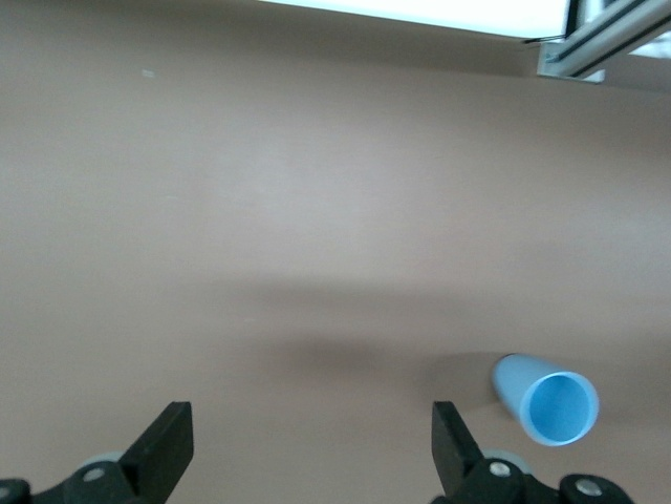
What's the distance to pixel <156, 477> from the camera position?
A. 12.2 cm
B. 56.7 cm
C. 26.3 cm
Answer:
A.
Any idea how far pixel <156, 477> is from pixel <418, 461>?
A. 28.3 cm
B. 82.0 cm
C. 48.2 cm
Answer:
C.
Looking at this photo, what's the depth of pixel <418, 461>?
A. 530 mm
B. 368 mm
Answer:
A.
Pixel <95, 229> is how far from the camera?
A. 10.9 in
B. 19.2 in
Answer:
B.
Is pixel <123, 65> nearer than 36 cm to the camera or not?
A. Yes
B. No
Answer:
B.
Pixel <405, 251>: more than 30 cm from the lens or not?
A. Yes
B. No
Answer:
A.
